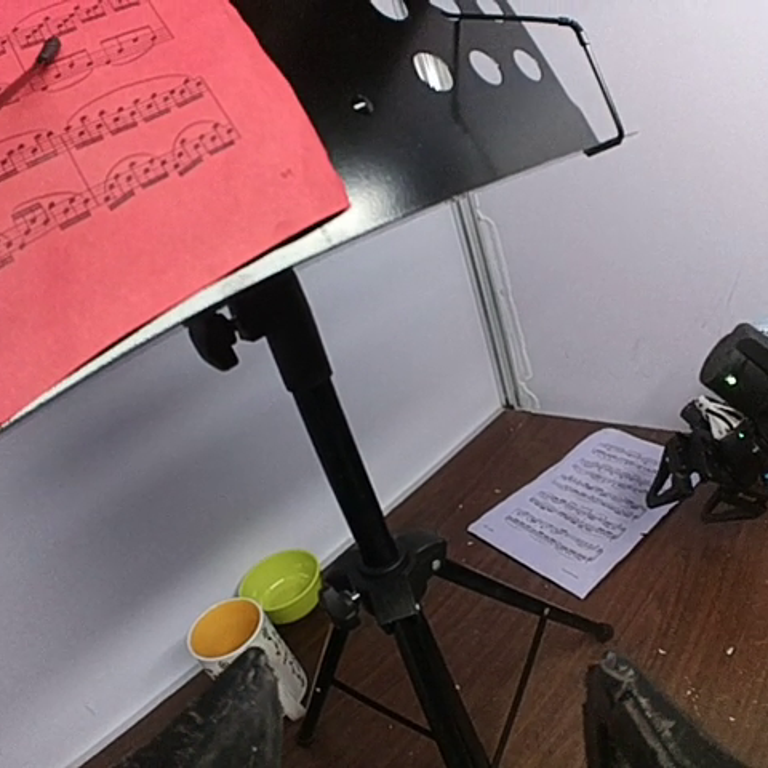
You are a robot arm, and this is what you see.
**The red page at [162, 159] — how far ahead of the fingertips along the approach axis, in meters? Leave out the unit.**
0.083

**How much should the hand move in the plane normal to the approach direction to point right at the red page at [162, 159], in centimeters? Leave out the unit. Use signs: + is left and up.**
7.7, 9.5

